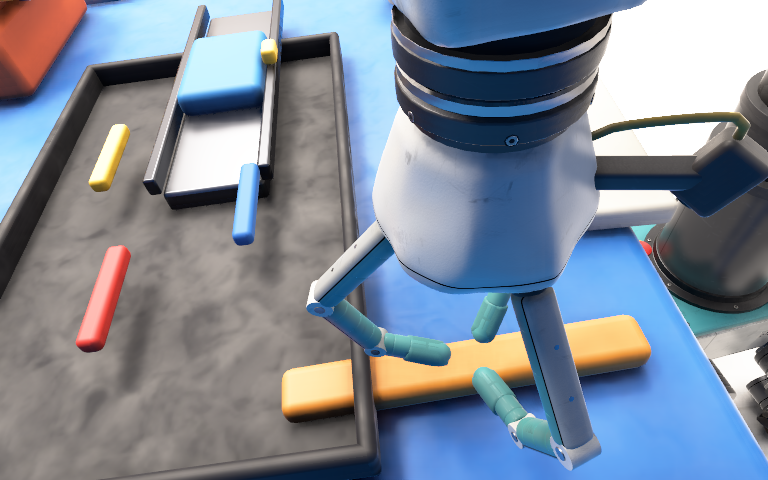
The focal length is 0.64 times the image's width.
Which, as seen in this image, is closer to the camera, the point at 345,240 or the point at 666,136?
the point at 345,240

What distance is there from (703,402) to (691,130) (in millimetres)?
1590

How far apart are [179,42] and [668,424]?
738mm

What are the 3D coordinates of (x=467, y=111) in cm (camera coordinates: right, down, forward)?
(2.2, -3.4, 12.9)

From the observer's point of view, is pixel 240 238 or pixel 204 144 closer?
pixel 240 238

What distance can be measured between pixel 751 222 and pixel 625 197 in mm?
352

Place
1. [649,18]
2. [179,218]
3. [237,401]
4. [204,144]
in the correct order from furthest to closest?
[649,18]
[204,144]
[179,218]
[237,401]

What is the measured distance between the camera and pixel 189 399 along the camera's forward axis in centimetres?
34.5

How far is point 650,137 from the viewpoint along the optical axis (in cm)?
161.1

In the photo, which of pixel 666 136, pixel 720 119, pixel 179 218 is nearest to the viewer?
pixel 720 119

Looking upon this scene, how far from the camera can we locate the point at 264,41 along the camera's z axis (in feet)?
1.801

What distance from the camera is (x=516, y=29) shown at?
108 millimetres

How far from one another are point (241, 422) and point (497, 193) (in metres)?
0.264

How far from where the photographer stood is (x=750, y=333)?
76.6 cm

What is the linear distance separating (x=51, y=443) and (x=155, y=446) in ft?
0.243

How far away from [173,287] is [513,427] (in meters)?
0.296

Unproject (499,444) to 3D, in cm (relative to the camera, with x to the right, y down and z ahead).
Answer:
(7.4, 13.1, 31.6)

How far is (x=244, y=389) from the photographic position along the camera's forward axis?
347 millimetres

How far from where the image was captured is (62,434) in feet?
1.105

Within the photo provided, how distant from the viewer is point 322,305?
24.9 cm

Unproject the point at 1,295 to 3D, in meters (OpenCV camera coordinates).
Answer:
(-0.326, 0.047, 0.421)

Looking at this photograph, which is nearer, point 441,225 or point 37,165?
point 441,225

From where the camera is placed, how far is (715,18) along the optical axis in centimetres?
205.3
